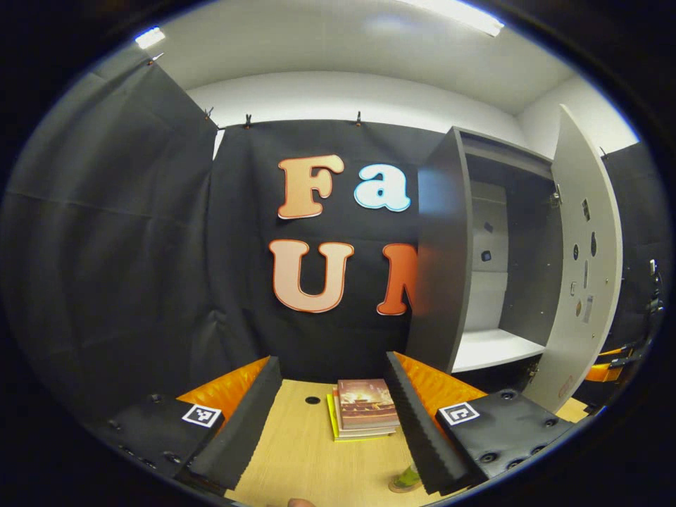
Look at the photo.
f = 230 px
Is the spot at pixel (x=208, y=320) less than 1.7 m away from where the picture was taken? yes
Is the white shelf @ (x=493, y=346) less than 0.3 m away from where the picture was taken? no
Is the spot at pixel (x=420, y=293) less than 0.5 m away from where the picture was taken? no
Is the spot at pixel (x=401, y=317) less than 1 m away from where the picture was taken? yes
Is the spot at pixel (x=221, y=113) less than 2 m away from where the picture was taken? yes
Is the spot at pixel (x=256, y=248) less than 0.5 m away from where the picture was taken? no
